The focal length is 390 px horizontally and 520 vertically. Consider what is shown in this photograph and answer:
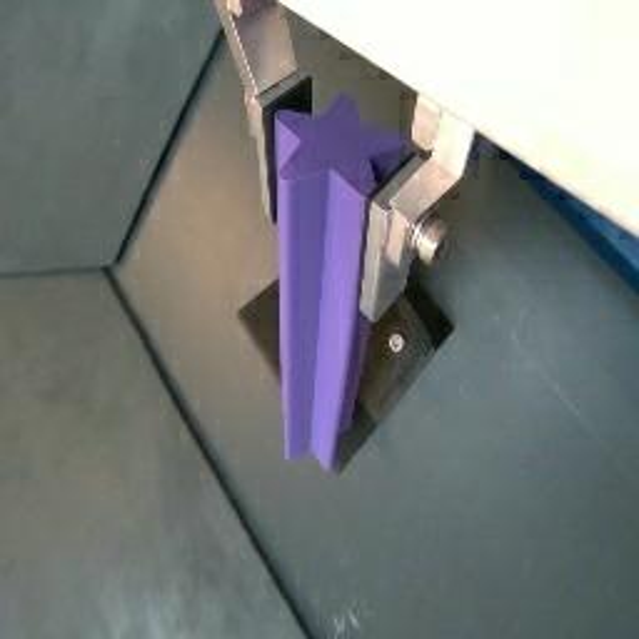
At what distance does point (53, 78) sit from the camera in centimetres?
33.3

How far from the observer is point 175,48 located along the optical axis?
333 millimetres

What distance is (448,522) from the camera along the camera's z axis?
0.909 feet

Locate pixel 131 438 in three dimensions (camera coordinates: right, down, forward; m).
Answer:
(-0.171, 0.084, 0.366)

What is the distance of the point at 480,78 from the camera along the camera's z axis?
0.068 metres

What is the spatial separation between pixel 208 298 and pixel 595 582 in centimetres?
32.9

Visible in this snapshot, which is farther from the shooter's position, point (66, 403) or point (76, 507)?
point (66, 403)

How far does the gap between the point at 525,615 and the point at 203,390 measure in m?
0.290

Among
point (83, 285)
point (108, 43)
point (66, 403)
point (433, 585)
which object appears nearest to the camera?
point (433, 585)

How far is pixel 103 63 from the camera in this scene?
332 millimetres

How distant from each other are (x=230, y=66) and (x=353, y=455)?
264 millimetres

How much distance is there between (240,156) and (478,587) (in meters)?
0.312

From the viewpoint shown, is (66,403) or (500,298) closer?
(500,298)

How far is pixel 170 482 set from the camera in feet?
1.170

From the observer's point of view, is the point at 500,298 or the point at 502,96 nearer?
the point at 502,96

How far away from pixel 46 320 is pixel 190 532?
0.224 metres

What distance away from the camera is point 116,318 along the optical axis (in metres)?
0.406

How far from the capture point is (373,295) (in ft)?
0.408

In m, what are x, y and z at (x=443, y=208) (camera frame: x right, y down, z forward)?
(0.089, -0.057, 0.265)

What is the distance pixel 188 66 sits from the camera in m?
0.340

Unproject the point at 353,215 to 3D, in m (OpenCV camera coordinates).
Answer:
(0.013, -0.024, 0.121)

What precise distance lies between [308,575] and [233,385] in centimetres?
14.0

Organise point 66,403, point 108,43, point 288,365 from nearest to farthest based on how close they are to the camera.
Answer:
point 288,365 < point 108,43 < point 66,403
